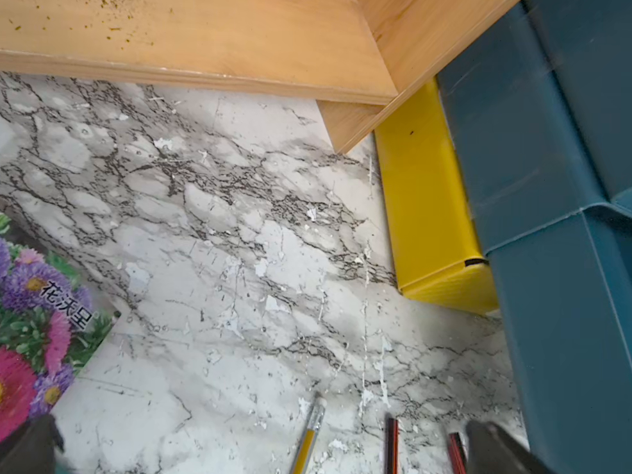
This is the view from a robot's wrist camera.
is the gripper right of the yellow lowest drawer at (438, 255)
No.
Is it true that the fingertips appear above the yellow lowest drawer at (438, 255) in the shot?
No.
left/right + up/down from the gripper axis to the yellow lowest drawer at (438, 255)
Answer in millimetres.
123 to the right, then 78 down
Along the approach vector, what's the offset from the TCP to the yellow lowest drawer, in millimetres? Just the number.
185
